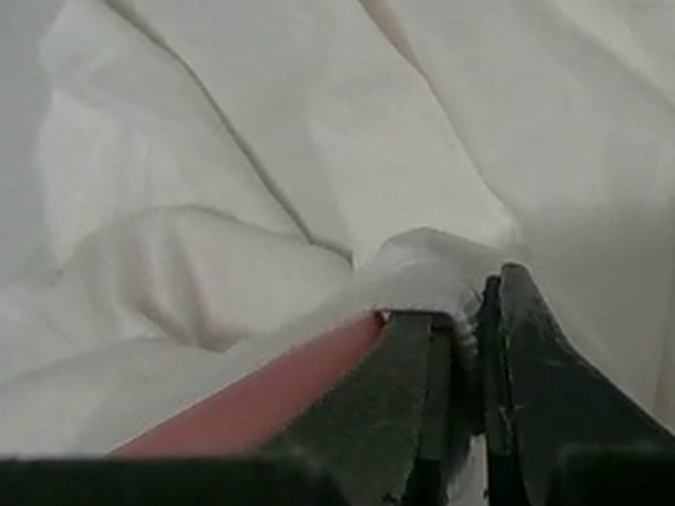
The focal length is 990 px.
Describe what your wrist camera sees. A rumpled, off-white cloth with loose folds fills most of the view. The dark gripper fingers reach in from the bottom, where part of the cloth is bunched up around them. A smooth reddish-pink area shows beside the left finger, and there is a plain grey area at the upper left.
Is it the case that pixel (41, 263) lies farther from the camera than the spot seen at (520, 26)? Yes
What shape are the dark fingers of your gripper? They are wedge-like, narrowing toward their tips.
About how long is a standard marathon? A standard marathon is about 42 kilometres, or roughly 26 miles, long.
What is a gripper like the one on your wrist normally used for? Grasping and holding objects.
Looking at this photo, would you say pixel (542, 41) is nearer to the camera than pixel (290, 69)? Yes
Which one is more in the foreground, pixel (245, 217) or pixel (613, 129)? Pixel (613, 129)
